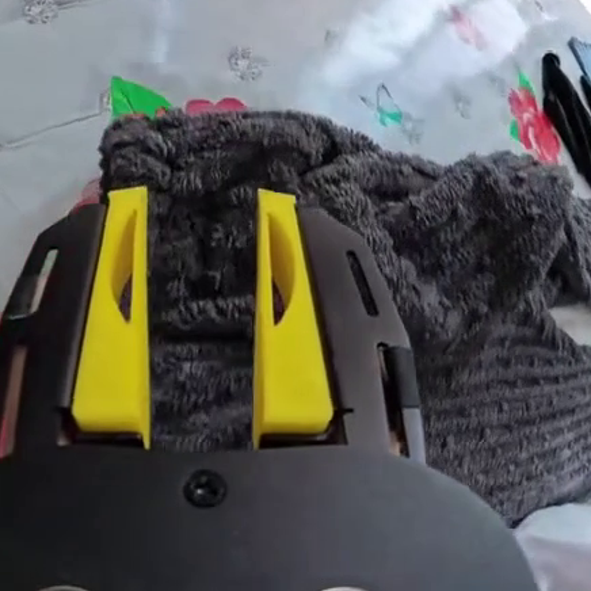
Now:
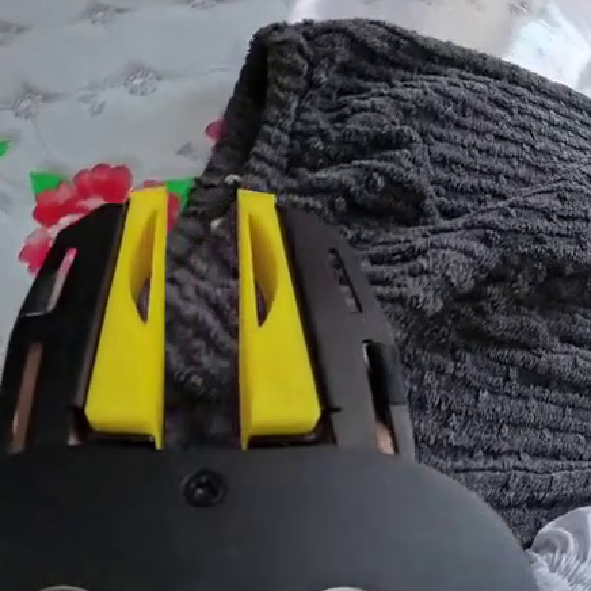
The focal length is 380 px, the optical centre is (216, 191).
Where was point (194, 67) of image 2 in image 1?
[37, 120]
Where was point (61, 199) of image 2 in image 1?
out of view
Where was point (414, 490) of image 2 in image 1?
on the gripper
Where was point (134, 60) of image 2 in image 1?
out of view
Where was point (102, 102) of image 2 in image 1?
out of view
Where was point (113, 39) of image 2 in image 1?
out of view
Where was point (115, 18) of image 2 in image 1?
out of view
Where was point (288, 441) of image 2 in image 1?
on the gripper
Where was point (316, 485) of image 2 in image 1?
on the gripper
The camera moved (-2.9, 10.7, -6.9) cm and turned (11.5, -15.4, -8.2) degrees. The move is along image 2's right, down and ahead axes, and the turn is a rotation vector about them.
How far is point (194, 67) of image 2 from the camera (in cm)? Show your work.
Same point in image 1: (37, 120)
Lens distortion: too large to triangulate
Depth by eye ~ 34.6 cm
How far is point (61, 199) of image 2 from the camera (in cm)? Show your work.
Same point in image 1: out of view, so can't triangulate
Depth by eye ~ 27.7 cm
